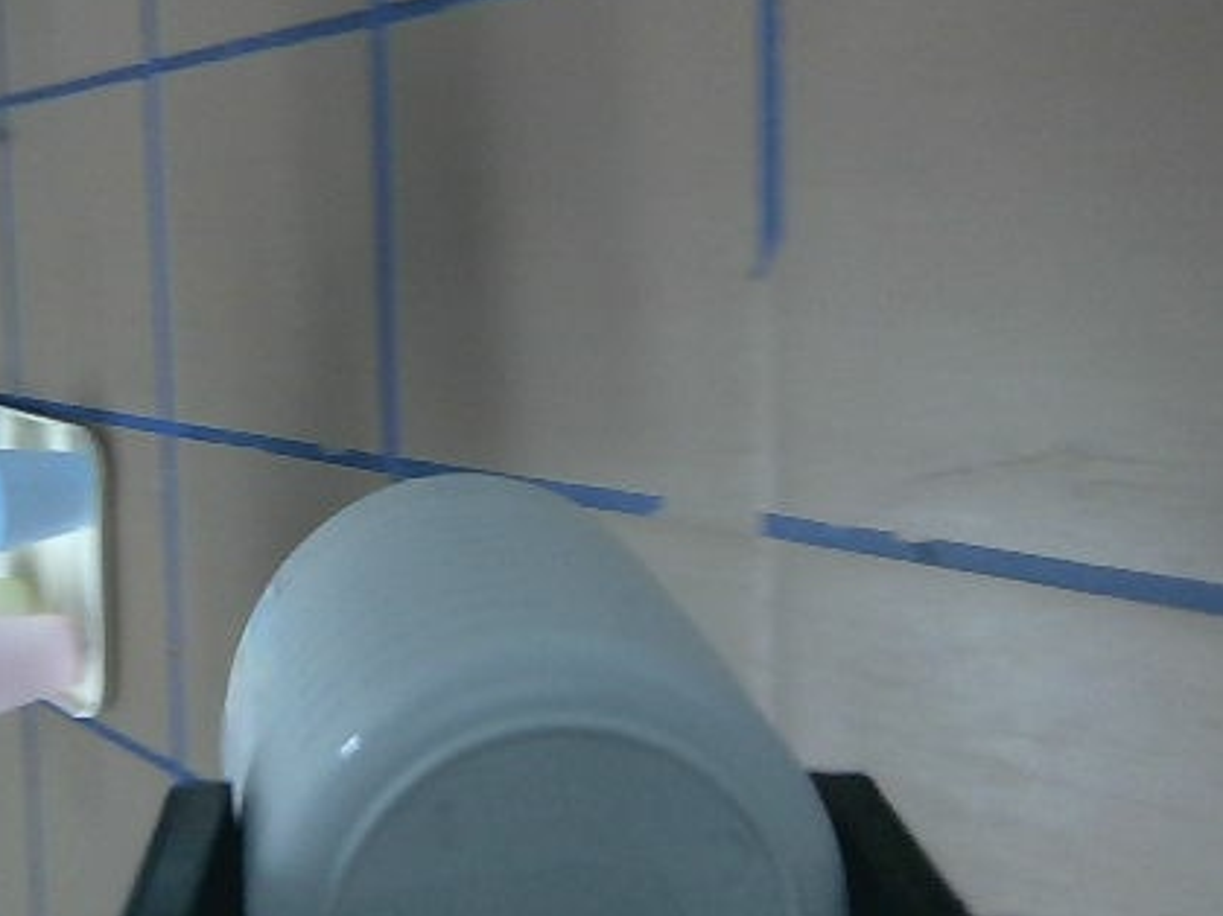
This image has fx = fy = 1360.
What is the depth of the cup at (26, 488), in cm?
95.6
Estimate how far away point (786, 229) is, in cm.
56.4
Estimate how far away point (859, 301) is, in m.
0.54
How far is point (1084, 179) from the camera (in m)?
0.46
